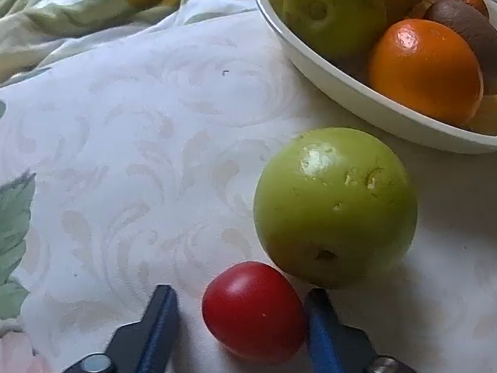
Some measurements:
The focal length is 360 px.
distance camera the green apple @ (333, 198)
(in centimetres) 9.7 cm
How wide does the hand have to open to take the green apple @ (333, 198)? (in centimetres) 5.0 cm
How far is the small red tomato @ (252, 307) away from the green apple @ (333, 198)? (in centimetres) 3.9 cm
